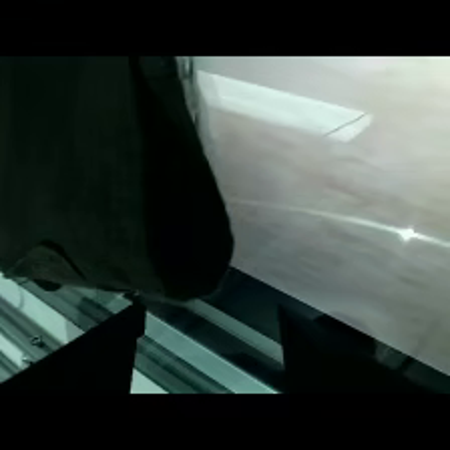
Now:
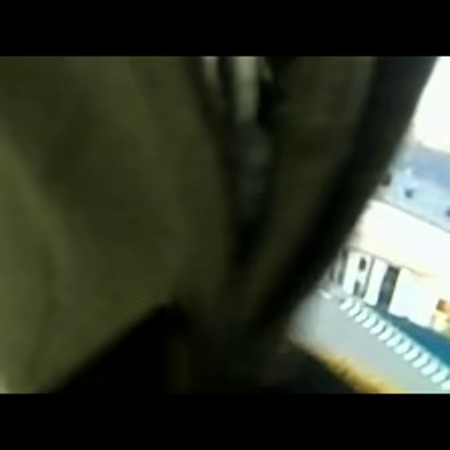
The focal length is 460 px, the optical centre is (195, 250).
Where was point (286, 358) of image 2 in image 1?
on the gripper
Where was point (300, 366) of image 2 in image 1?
on the gripper
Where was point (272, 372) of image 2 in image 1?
on the gripper
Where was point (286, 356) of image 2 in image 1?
on the gripper
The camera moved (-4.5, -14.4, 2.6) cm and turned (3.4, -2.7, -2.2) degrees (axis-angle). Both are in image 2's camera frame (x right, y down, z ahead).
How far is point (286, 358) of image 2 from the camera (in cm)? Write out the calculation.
In image 1: it moves with the camera, so can't triangulate
Depth by eye ≈ 11.9 cm
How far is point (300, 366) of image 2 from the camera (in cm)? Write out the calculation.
In image 1: it moves with the camera, so can't triangulate
Depth by eye ≈ 11.5 cm
